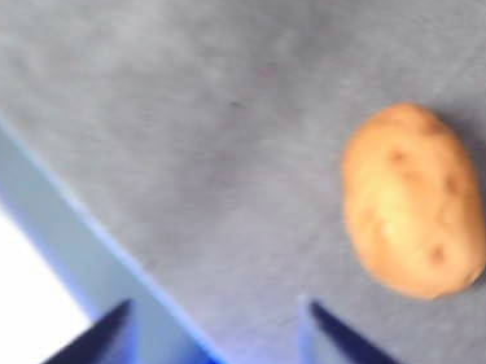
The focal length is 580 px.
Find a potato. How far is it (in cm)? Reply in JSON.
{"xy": [416, 202], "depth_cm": 26.3}
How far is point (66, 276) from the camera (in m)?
0.411
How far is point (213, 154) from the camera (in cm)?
37.6
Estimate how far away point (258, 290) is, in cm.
34.3
